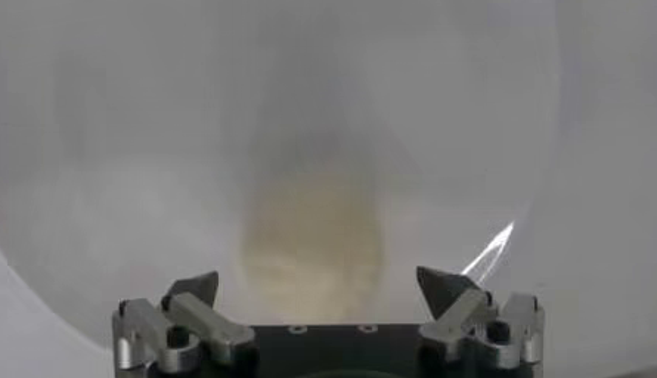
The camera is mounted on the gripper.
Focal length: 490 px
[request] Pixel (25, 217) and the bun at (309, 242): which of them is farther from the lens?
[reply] My answer is the bun at (309, 242).
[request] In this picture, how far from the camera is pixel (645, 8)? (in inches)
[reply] Depth: 13.0 in.
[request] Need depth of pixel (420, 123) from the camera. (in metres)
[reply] 0.286 m, roughly.
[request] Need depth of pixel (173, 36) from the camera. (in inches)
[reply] Around 9.3 in.
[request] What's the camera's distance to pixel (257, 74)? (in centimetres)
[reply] Looks like 25.3 cm.
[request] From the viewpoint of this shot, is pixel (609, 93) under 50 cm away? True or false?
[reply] True
